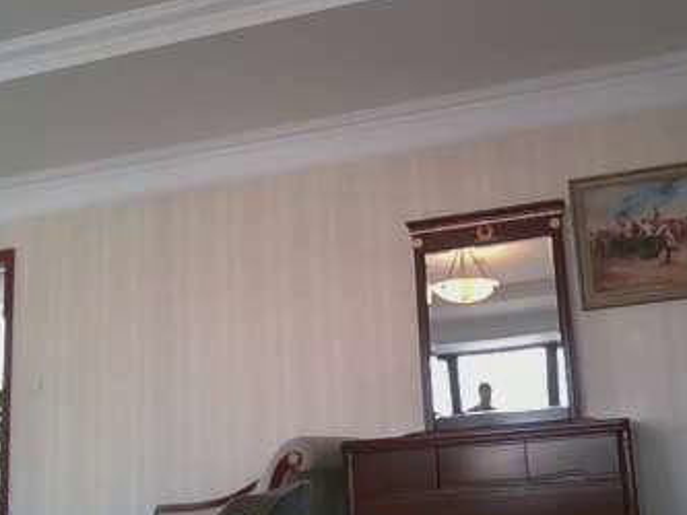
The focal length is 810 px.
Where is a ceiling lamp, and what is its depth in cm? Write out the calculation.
Location: (467, 285)
Edges: (446, 299), (481, 264)
Span in the image = sqrt((481 - 446)^2 + (299 - 264)^2) = 49 px
Physical span: about 22.1 cm
Depth = focal length * physical span / span in the image = 810 * 22.1 / 49 = 365.3 cm
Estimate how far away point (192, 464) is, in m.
3.837
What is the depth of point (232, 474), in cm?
377.5
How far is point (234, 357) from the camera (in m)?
3.870
